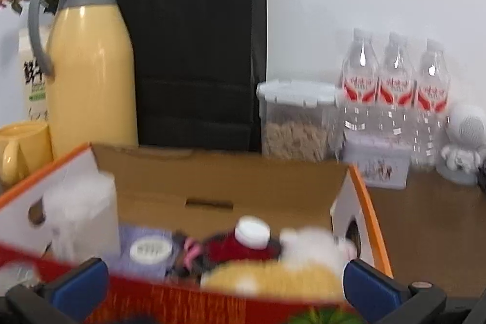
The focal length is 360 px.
How far do you reckon the white round cap @ [252, 232] is from the black paper bag @ [195, 19], in metres? 0.368 m.
Looking at the white round cap @ [252, 232], how wide is it, in metres? 0.030 m.
